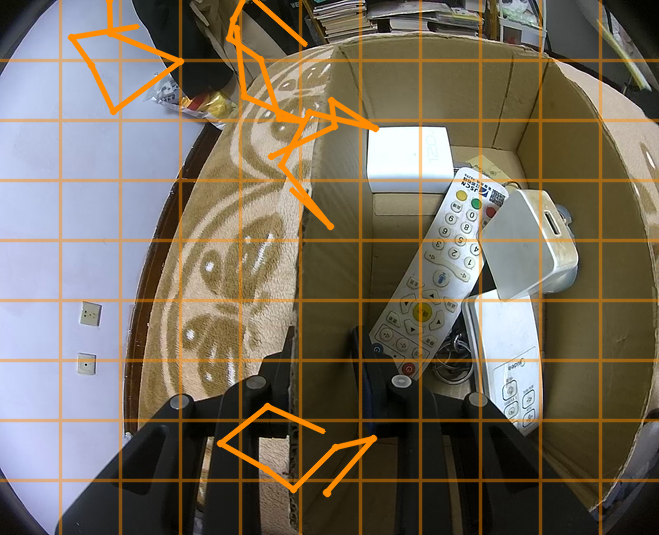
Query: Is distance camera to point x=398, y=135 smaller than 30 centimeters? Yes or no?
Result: Yes.
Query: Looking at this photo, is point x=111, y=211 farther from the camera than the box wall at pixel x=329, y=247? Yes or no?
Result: Yes.
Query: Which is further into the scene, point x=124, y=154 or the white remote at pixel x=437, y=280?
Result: point x=124, y=154
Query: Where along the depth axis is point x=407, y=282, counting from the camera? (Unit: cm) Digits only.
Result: 15.1
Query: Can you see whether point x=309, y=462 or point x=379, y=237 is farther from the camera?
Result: point x=379, y=237
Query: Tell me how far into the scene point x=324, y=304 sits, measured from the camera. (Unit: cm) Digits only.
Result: 9.3
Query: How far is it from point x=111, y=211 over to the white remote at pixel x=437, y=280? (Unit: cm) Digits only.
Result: 105.4
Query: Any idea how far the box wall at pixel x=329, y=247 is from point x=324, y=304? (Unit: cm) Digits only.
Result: 2.2
